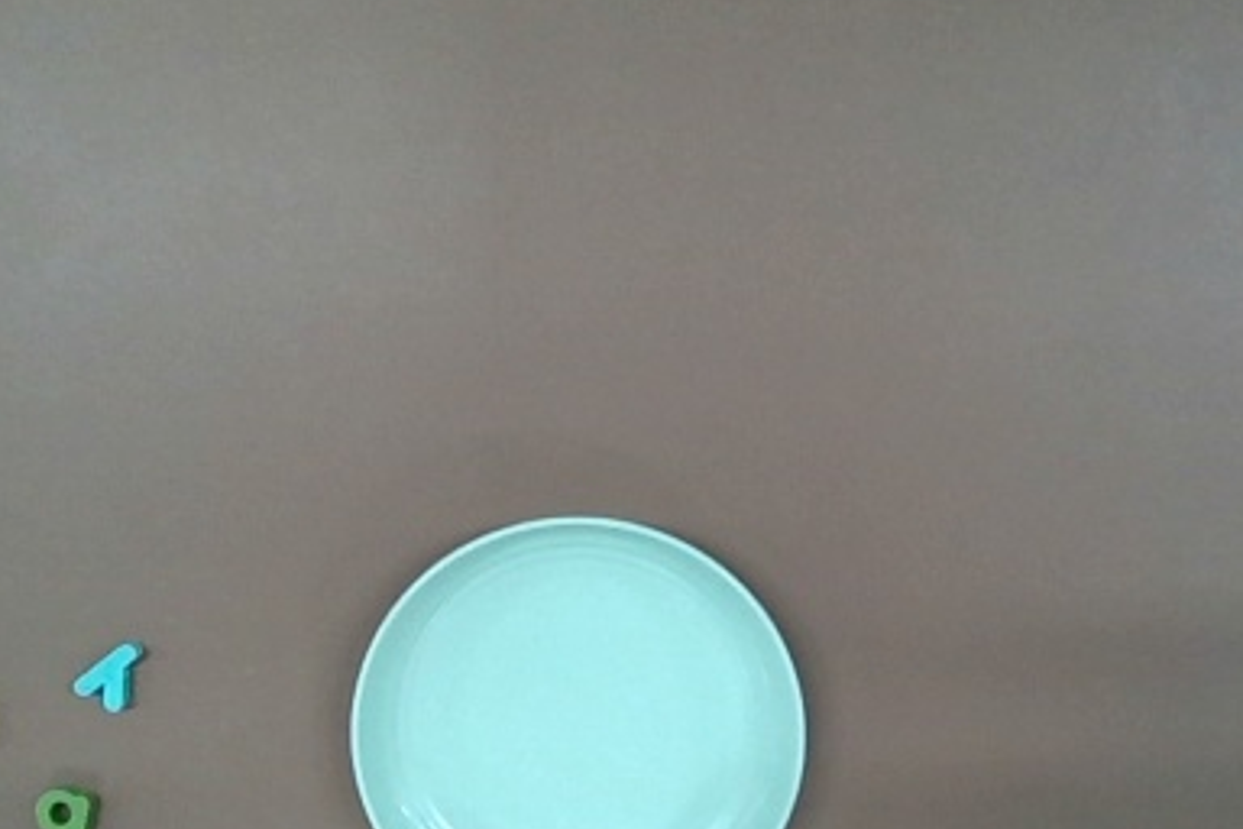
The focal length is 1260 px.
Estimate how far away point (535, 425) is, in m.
0.547
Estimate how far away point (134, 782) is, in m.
0.581
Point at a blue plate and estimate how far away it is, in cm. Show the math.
Location: (577, 723)
Endpoints: (354, 735), (804, 735)
Size in the image = 804 - 354 = 450 px
Physical size ≈ 19.7 cm
Distance = focal length · physical size / size in the image = 1260 · 19.7 / 450 = 55.2 cm
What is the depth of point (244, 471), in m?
0.554
